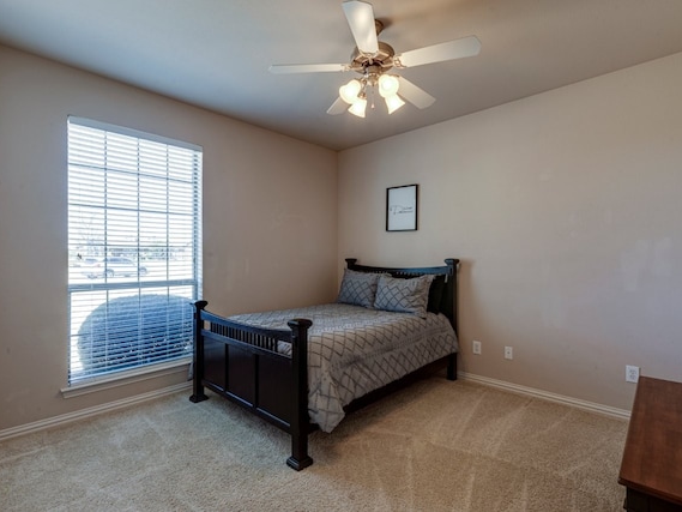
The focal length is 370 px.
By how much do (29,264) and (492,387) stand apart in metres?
3.72

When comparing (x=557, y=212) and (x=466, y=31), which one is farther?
(x=557, y=212)

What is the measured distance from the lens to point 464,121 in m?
3.48

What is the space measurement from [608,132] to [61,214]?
4004mm

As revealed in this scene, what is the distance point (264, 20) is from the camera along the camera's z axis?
2.11 metres

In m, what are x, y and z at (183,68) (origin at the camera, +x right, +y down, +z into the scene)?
(-1.12, -1.34, 2.63)

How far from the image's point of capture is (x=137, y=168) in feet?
9.74

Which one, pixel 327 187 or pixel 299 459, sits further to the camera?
pixel 327 187

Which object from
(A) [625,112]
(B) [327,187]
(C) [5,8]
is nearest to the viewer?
(C) [5,8]

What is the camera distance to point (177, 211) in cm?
322

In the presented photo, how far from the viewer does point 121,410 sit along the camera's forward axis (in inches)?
111

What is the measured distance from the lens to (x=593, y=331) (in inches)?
109

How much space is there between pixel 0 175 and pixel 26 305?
0.85 metres

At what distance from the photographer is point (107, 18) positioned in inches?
83.0

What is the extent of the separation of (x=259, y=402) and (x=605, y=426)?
2401 millimetres

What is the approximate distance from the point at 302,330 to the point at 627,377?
2.41 metres

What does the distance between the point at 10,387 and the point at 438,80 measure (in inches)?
144

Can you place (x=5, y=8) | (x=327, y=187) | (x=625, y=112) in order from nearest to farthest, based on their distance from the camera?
1. (x=5, y=8)
2. (x=625, y=112)
3. (x=327, y=187)

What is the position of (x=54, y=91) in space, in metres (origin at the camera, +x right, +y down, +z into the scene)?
(-1.98, -1.14, 2.57)

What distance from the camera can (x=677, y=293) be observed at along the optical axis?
242cm

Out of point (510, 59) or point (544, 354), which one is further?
point (544, 354)

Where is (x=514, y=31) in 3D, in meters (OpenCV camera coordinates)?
(1.04, -1.34, 2.17)

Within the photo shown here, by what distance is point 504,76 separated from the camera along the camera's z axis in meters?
2.71
